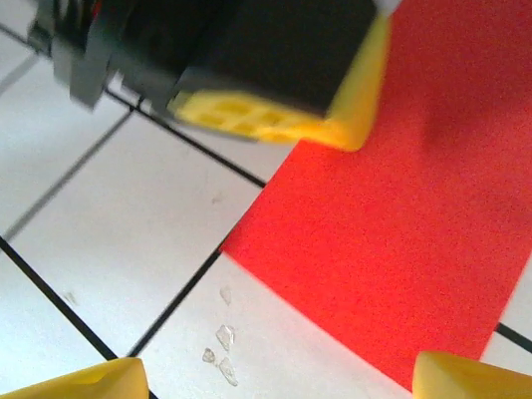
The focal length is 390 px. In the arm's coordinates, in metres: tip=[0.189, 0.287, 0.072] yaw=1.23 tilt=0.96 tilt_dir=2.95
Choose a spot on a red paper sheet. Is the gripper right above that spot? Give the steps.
Red paper sheet: at (399, 241)
Spot straight below the gripper: (311, 398)
Error right in the image ≈ 0.040 m
Error up in the image ≈ 0.059 m
Image right, in the arm's axes = (cos(yaw), sin(yaw)) = (cos(1.23), sin(1.23)) = (0.334, 0.942)
Image up, in the arm's axes = (-sin(yaw), cos(yaw)) = (-0.942, 0.334)
Move = error right × image right + error up × image up = 0.040 × (0.334, 0.942) + 0.059 × (-0.942, 0.334) = (-0.042, 0.057) m
Goal = tip + move = (0.189, 0.287) + (-0.042, 0.057) = (0.147, 0.344) m
Length of the move = √((-0.042)² + 0.057²) = 0.071 m
Lined up (within 0.02 m)? 0.071 ≥ 0.02, so no
